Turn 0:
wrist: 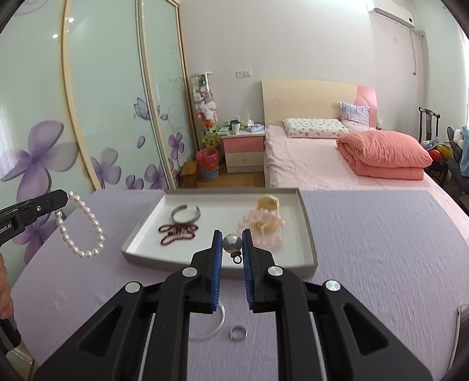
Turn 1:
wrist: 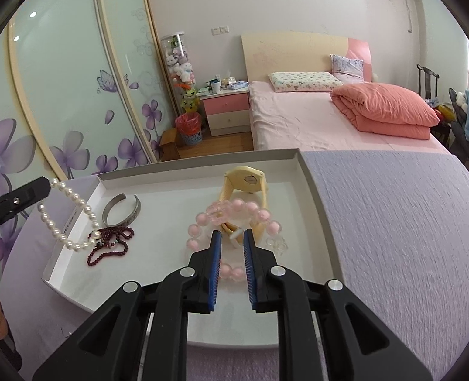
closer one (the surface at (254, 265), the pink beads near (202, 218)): the surface at (254, 265)
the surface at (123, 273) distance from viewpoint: 17 centimeters
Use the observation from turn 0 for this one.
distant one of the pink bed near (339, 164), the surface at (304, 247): the pink bed near (339, 164)
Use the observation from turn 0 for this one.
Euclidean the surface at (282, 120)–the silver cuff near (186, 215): 195 centimeters
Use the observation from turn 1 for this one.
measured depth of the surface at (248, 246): 10 centimeters
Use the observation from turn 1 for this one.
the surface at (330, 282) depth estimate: 7 centimeters
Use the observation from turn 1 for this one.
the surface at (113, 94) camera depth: 100 centimeters
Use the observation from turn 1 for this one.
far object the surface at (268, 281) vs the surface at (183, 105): the surface at (183, 105)
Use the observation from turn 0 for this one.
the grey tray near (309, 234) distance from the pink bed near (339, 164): 112 centimeters
